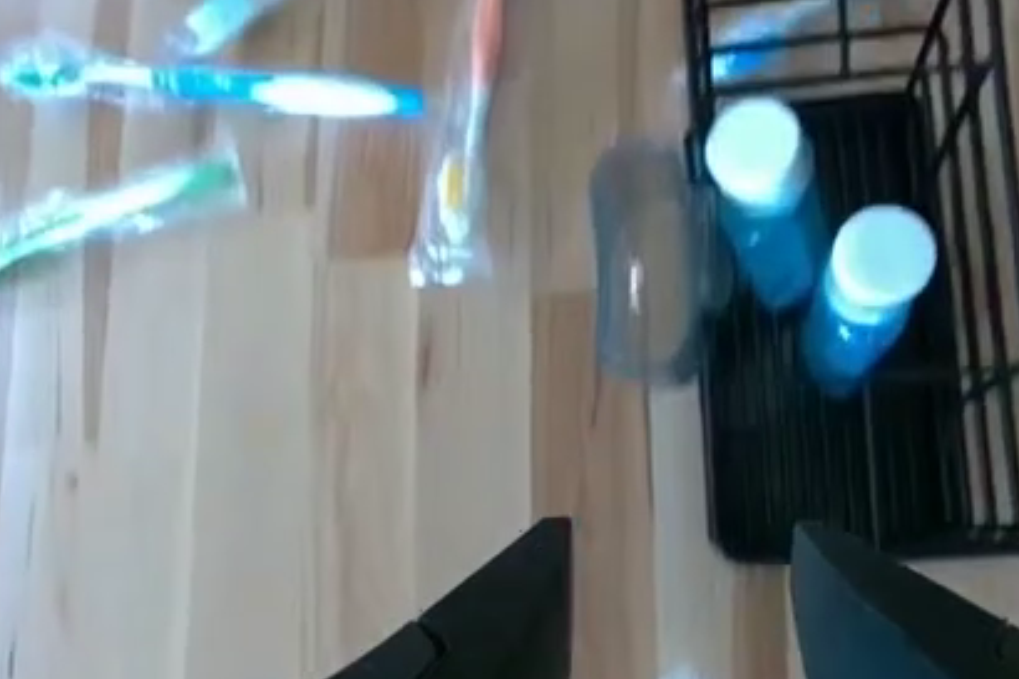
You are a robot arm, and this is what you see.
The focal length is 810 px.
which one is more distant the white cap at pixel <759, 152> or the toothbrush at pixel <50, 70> The toothbrush
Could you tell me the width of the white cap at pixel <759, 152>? Approximately 0.024 m
